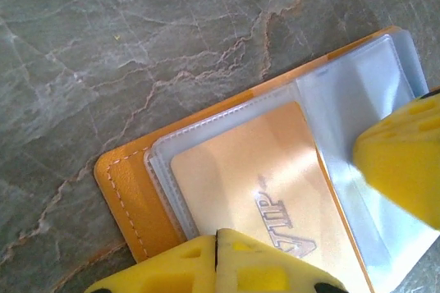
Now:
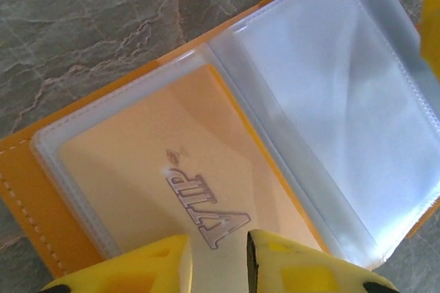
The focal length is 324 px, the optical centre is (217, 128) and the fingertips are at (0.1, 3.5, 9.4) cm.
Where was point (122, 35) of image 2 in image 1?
[222, 48]
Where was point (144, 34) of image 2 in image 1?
[240, 50]
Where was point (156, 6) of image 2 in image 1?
[249, 26]
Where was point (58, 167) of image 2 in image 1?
[168, 178]
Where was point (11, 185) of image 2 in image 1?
[122, 194]
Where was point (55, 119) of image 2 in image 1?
[170, 131]
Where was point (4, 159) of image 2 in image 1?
[119, 168]
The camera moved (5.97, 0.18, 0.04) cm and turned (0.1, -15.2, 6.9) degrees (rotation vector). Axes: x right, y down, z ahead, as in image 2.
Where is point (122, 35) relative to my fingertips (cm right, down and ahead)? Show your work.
Same point in image 1: (222, 48)
Lens distortion: small
Without the rotation = (222, 48) rotated by (-0.1, 15.2, -6.9) degrees = (300, 40)
Disparity in x = 300 − 122 = 178 px
Pixels from centre = 300 − 217 = 83 px
Depth = (focal length × move right − pixels from centre × move ahead) / disparity = (324 × 5.97 − 83 × 0.04) / 178 = (1934.28 − 3.32) / 178 = 1930.96 / 178 = 10.8 cm
Right of the camera = (x − centre x) × depth / focal length = (122 − 217) × 10.8 / 324 = -3.2 cm
Down from the camera = (y − centre y) × depth / focal length = (35 − 128) × 10.8 / 324 = -3.1 cm
Offset = (right, down, depth) − fingertips = (-3.2, -3.1, 10.8) − (0.1, 3.5, 9.4) = (-3.3, -6.6, 1.4) cm
If I closed now, would that point be between the fingertips? no
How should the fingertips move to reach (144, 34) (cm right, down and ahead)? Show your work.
Same point in image 1: (240, 50)
Lens distortion: small
Without the rotation = (240, 50) rotated by (-0.1, 15.2, -6.9) degrees = (320, 39)
Disparity in x = 320 − 144 = 176 px
Pixels from centre = 320 − 217 = 103 px
Depth = (focal length × move right − pixels from centre × move ahead) / disparity = (324 × 5.97 − 103 × 0.04) / 176 = (1934.28 − 4.12) / 176 = 1930.16 / 176 = 11.0 cm
Right of the camera = (x − centre x) × depth / focal length = (144 − 217) × 11.0 / 324 = -2.5 cm
Down from the camera = (y − centre y) × depth / focal length = (34 − 128) × 11.0 / 324 = -3.2 cm
Offset = (right, down, depth) − fingertips = (-2.5, -3.2, 11.0) − (0.1, 3.5, 9.4) = (-2.6, -6.7, 1.6) cm
If I closed now, would that point be between the fingertips? no
